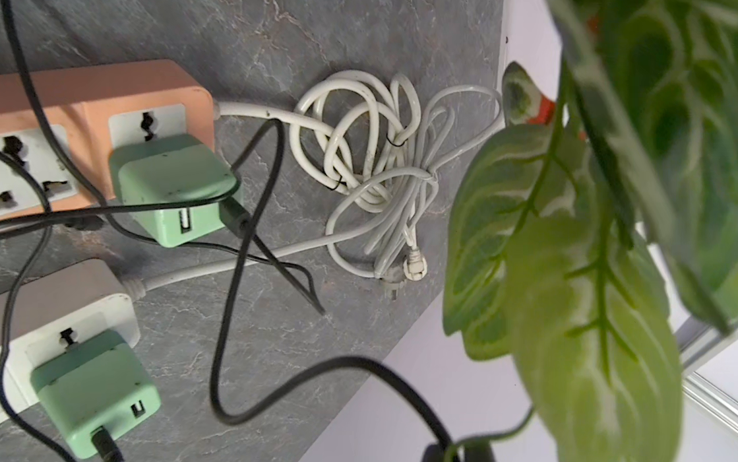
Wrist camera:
Pick the nearer of the surface at (346, 12) and the surface at (375, 282). Format: JSON
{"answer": "surface at (346, 12)"}
For my depth test, please say which of the surface at (57, 272) and the surface at (393, 306) is the farther object. Format: JSON
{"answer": "surface at (393, 306)"}
What's the depth to the surface at (413, 48)? I need it in mm. Format: JSON
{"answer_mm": 382}
